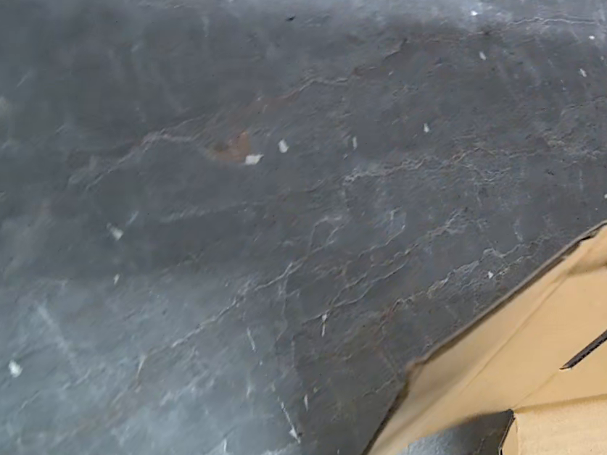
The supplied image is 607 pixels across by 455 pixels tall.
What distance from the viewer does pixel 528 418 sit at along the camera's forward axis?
0.220m

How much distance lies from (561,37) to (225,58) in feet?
0.637

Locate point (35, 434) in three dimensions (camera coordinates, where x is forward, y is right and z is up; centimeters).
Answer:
(20.5, -8.7, -6.7)

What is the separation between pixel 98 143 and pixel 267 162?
0.206ft

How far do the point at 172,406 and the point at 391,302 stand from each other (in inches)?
3.75

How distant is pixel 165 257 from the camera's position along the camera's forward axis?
220mm

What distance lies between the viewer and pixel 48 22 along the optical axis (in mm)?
230

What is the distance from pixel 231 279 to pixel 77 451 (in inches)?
2.95

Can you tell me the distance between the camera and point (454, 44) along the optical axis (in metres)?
0.255

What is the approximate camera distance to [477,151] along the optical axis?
0.809 ft

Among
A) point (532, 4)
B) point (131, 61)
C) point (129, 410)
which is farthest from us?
point (532, 4)

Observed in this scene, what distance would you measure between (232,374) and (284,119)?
0.106 meters

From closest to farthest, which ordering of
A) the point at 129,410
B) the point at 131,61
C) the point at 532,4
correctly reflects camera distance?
the point at 129,410 → the point at 131,61 → the point at 532,4

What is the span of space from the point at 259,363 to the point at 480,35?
0.648 ft

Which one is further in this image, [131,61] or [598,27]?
[598,27]

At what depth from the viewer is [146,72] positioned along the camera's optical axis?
0.759 ft

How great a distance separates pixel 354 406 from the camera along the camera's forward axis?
0.715ft

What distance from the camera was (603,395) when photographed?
0.224 metres

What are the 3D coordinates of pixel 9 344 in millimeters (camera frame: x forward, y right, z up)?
(209, -96, -38)

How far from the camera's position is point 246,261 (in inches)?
8.78

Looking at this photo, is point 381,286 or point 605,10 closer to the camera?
point 381,286

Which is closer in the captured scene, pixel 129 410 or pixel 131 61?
pixel 129 410

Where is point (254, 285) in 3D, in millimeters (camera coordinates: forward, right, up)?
(222, -17, -23)
